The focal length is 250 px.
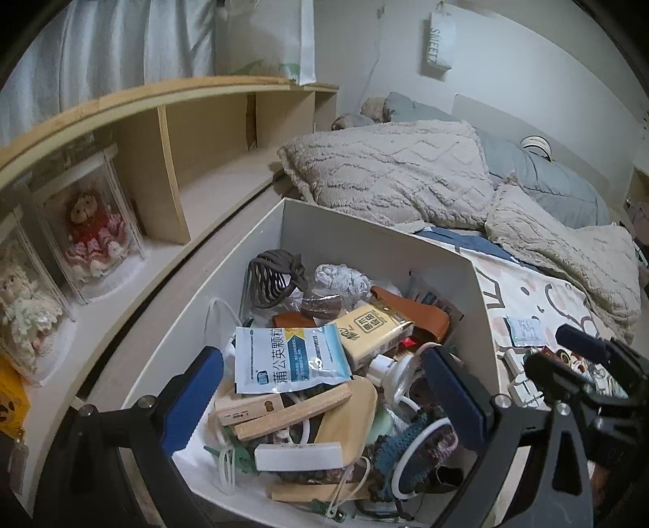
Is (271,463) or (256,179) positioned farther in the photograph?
(256,179)

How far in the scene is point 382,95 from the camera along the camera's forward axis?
0.92m

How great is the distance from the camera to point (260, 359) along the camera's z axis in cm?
19.8

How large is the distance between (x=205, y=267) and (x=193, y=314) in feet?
0.83

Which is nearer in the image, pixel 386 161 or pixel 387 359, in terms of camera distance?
pixel 387 359

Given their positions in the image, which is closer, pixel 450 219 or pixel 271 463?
pixel 271 463

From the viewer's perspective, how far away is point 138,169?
0.30 m

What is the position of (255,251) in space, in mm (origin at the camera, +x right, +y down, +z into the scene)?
(-73, -30, 267)

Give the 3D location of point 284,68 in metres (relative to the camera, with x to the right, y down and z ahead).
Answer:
(-0.102, -0.580, 0.503)

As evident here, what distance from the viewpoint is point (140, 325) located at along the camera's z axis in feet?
0.99

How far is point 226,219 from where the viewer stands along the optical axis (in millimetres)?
521

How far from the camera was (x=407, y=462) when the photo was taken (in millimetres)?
150

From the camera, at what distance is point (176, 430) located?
6.3cm

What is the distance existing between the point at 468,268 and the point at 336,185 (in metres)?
0.30

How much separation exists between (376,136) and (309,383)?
2.132 feet

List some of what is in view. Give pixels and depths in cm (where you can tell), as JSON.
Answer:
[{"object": "wooden shelf", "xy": [203, 134], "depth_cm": 62.3}, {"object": "blue-white sachet", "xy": [288, 360], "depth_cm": 20.0}, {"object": "yellow carton", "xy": [371, 331], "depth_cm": 22.9}, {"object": "white box", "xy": [377, 240], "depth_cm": 30.8}, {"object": "grey duvet", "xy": [560, 183]}]

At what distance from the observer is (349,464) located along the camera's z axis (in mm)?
160

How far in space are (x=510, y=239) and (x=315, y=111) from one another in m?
1.04
